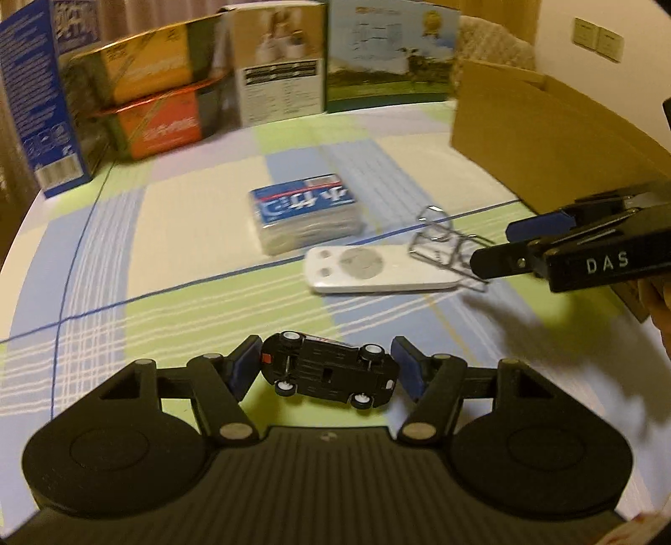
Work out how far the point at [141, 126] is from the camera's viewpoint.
0.312 m
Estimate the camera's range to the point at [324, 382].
0.138 m
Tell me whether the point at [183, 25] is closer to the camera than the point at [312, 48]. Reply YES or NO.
YES
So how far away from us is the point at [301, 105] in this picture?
0.421 m
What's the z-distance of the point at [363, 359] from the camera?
0.134 m
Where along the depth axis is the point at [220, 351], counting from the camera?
0.181 m
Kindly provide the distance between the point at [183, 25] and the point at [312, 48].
0.188 m
